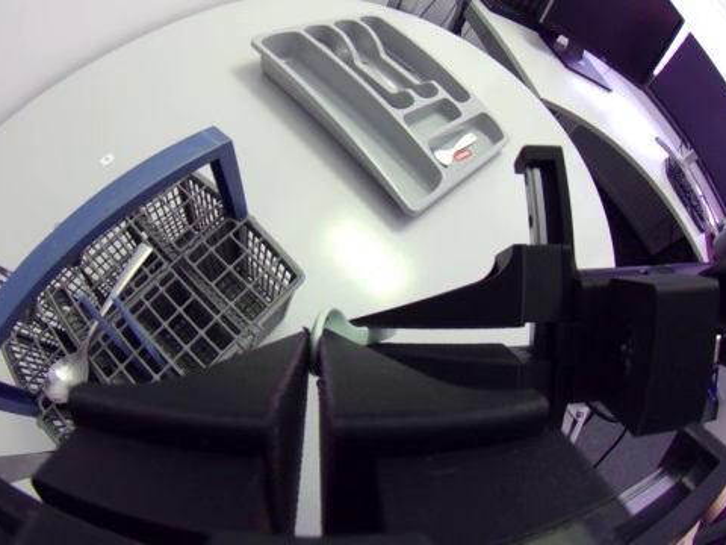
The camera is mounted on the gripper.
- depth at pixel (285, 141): 420 mm
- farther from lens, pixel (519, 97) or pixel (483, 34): pixel (483, 34)
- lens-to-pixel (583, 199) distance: 580 mm
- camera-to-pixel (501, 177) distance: 515 mm
